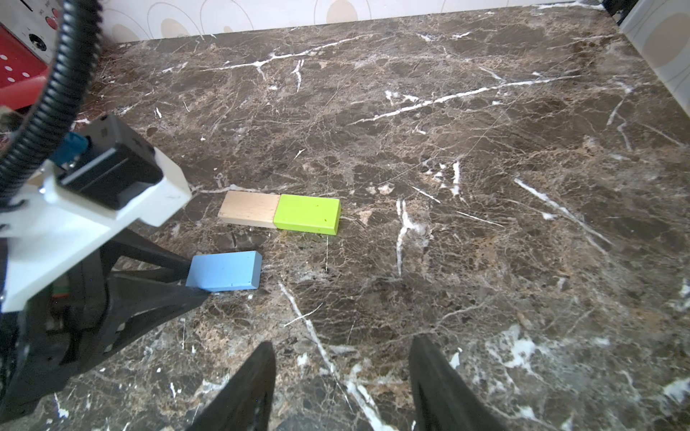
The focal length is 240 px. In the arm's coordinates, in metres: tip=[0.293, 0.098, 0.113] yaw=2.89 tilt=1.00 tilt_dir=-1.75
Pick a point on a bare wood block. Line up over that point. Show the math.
Bare wood block: pixel (248, 208)
Spot straight below the gripper: (359, 358)
Gap right in the picture ≈ -0.106 m
Gap up in the picture ≈ 0.119 m
Picture right, in the arm's axes = (cos(yaw), sin(yaw)) = (cos(2.89), sin(2.89)) = (-0.969, 0.249)
Picture up, in the arm's axes = (-sin(yaw), cos(yaw)) = (-0.249, -0.969)
Move = gap right × picture right + gap up × picture up = -0.106 × (-0.969, 0.249) + 0.119 × (-0.249, -0.969) = (0.073, -0.142) m
New position = tip + move = (0.293, 0.098) + (0.073, -0.142) = (0.366, -0.044) m
Distance to move = √(0.073² + (-0.142)²) = 0.160 m
Lined up before moving (within 0.02 m)? 0.160 ≥ 0.02, so no
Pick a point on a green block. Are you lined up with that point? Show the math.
Green block: pixel (303, 213)
Spot straight below the gripper: (359, 358)
Gap right in the picture ≈ -0.049 m
Gap up in the picture ≈ 0.111 m
Picture right, in the arm's axes = (cos(yaw), sin(yaw)) = (cos(2.89), sin(2.89)) = (-0.969, 0.249)
Picture up, in the arm's axes = (-sin(yaw), cos(yaw)) = (-0.249, -0.969)
Move = gap right × picture right + gap up × picture up = -0.049 × (-0.969, 0.249) + 0.111 × (-0.249, -0.969) = (0.020, -0.120) m
New position = tip + move = (0.293, 0.098) + (0.020, -0.120) = (0.313, -0.022) m
Distance to move = √(0.020² + (-0.120)²) = 0.122 m
Lined up (within 0.02 m)? 0.122 ≥ 0.02, so no
